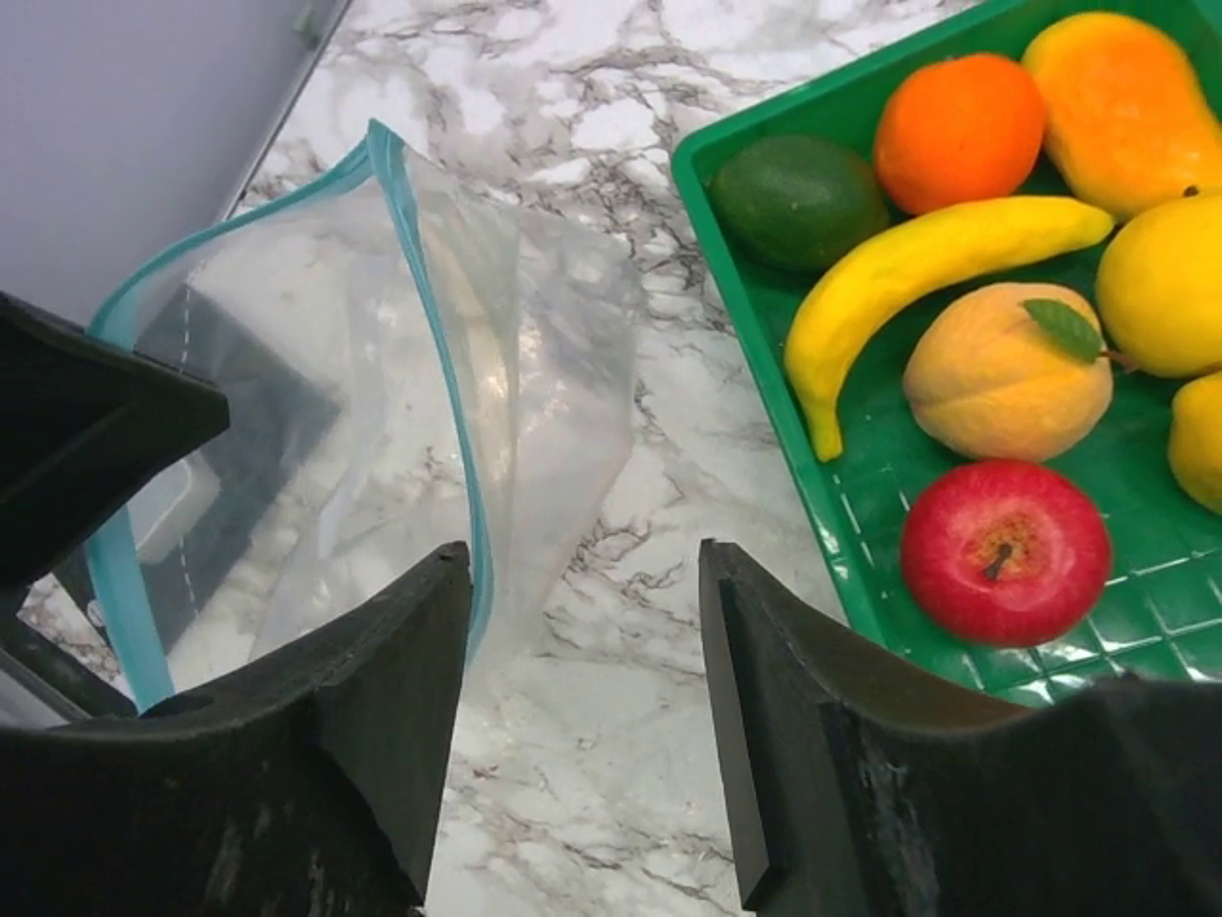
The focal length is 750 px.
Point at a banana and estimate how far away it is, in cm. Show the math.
Location: (917, 266)
Edges: (797, 392), (1037, 195)
Size in the image = sqrt((1037 - 797)^2 + (392 - 195)^2) = 310 px
Real size: about 13.3 cm
Depth = focal length * real size / size in the image = 750 * 13.3 / 310 = 32.2 cm
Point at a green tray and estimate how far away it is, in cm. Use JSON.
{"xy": [1125, 639], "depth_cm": 32.0}
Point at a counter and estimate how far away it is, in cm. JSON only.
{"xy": [571, 805], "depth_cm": 37.3}
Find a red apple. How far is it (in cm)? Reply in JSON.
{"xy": [1009, 553], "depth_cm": 28.4}
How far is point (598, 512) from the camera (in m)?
0.408
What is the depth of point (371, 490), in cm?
45.5
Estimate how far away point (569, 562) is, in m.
0.406
